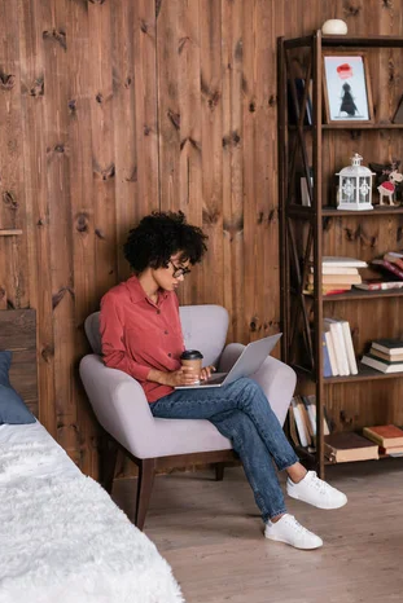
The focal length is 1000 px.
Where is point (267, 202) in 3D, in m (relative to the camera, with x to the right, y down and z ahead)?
(0.30, -0.45, 4.60)

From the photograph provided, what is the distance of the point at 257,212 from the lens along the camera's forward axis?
15.1ft

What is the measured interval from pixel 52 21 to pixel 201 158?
2.82 ft

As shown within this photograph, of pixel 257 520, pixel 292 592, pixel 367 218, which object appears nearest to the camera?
pixel 292 592

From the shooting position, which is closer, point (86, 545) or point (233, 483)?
point (86, 545)

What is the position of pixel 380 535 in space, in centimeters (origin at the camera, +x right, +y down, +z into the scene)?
(67, 88, 375)

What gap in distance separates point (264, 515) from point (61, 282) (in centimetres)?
134

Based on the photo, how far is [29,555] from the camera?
8.21ft

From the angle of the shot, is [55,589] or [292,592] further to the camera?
[292,592]

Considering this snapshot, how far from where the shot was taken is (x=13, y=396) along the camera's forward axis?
12.5ft

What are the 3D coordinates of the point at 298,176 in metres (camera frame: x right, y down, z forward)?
(0.44, -0.57, 4.61)

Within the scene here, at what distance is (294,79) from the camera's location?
4497mm

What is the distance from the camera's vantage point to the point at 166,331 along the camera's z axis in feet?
13.2

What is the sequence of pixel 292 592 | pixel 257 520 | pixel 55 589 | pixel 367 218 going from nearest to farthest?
pixel 55 589
pixel 292 592
pixel 257 520
pixel 367 218

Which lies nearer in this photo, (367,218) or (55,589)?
(55,589)

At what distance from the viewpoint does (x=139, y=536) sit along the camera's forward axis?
264 cm

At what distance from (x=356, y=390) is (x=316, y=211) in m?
1.03

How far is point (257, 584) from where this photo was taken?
3339mm

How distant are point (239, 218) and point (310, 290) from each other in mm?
468

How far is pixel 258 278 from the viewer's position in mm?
4634

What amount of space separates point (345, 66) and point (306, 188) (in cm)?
57

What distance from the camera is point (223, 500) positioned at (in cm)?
420

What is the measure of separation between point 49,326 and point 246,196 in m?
1.07
